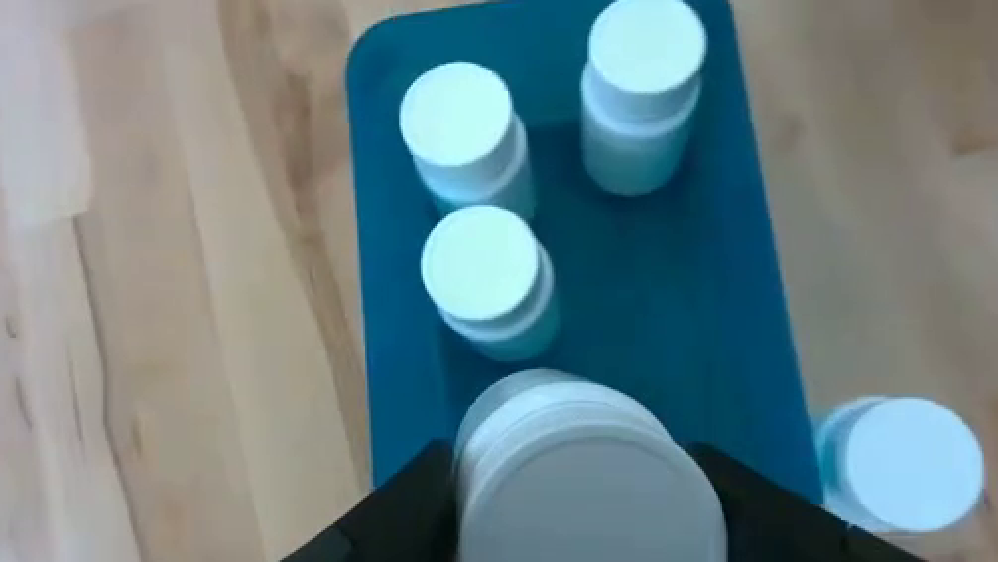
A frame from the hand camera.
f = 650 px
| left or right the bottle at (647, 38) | Right. |
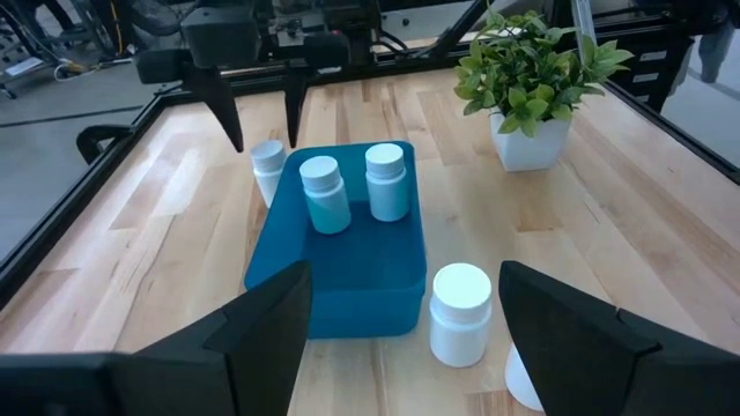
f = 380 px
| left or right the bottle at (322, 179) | Left. |
